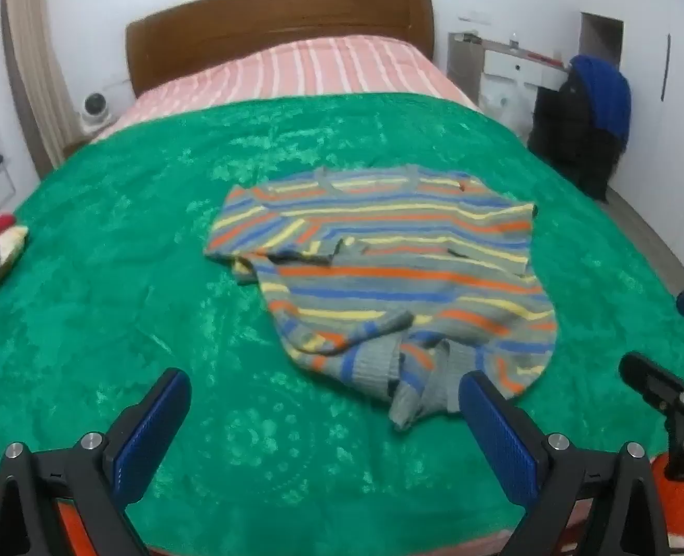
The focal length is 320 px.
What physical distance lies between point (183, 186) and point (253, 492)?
56.7cm

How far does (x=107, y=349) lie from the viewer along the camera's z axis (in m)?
0.287

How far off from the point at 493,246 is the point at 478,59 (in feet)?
5.934

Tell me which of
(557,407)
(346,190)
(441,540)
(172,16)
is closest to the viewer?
(441,540)

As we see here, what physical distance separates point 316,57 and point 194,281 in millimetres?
1519

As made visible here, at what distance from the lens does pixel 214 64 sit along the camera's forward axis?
1.546 meters

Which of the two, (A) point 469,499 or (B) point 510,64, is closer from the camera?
(A) point 469,499

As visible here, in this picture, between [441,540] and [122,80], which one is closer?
[441,540]

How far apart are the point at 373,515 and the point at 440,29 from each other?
2.308 meters

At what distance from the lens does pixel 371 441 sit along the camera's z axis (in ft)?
0.769

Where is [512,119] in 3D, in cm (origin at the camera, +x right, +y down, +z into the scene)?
(99.8, -90.1, 151.9)

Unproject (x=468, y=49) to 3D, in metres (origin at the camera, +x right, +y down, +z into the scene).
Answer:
(0.820, -1.421, 1.548)

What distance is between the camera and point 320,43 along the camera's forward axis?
142.7 centimetres

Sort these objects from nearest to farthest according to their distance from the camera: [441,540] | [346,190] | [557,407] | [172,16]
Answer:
[441,540]
[557,407]
[346,190]
[172,16]

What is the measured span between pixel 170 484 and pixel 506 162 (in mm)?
760

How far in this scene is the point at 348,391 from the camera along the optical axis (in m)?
0.268

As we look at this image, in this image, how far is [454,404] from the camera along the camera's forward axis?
23.3cm

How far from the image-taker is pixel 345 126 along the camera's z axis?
759 mm

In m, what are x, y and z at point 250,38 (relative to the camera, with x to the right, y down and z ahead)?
(-0.522, -1.420, 1.478)

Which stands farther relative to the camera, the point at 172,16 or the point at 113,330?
the point at 172,16

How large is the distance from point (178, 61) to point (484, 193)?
2009 millimetres

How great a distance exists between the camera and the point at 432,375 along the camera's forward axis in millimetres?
237

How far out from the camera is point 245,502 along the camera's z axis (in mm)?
196
